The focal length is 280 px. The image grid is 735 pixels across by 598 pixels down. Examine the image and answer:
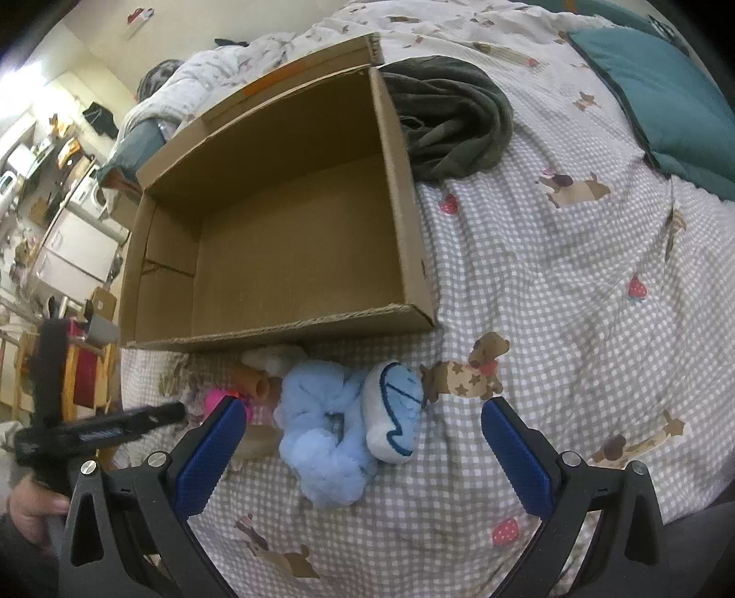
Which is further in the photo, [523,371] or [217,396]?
[217,396]

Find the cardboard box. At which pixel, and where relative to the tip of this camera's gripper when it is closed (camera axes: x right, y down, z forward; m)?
[294, 221], offset (-0.072, -0.134, 0.137)

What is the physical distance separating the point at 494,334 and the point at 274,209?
248 millimetres

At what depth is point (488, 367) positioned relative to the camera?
0.167 meters

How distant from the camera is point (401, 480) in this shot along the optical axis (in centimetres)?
15.0

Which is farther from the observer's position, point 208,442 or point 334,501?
point 334,501

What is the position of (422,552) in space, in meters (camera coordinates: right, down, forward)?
(0.035, 0.144, 0.129)

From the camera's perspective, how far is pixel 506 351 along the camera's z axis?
0.164 m

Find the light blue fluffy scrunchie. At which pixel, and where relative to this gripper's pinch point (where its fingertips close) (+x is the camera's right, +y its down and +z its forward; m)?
(322, 433), offset (-0.026, 0.029, 0.023)

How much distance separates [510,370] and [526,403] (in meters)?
0.024

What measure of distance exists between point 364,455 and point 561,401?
0.412 feet

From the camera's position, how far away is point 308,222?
259mm

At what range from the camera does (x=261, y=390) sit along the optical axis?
0.221 meters

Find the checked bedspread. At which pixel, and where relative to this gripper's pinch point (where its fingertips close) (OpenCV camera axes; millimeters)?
[574, 285], offset (161, -62, 45)

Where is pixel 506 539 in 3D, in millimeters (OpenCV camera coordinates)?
(86, 134, 117)

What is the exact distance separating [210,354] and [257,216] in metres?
0.159

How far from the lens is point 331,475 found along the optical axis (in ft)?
0.423

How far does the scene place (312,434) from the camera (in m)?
0.149

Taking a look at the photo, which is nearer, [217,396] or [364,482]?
[364,482]

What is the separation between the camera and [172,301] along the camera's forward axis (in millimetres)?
274
